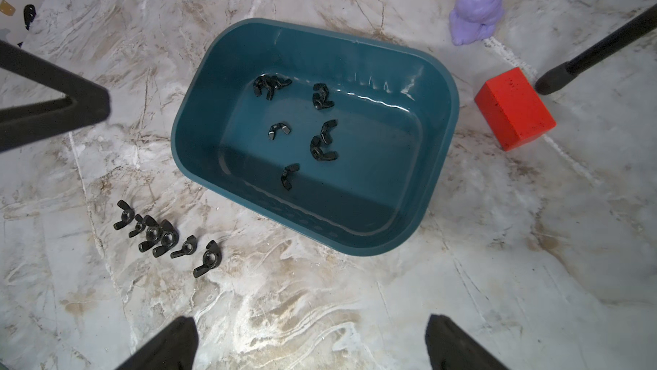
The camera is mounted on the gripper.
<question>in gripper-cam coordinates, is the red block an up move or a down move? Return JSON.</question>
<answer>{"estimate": "up"}</answer>
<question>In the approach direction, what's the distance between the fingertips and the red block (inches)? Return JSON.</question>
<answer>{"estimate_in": 5.8}</answer>
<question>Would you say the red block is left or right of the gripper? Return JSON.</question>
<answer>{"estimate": "right"}</answer>
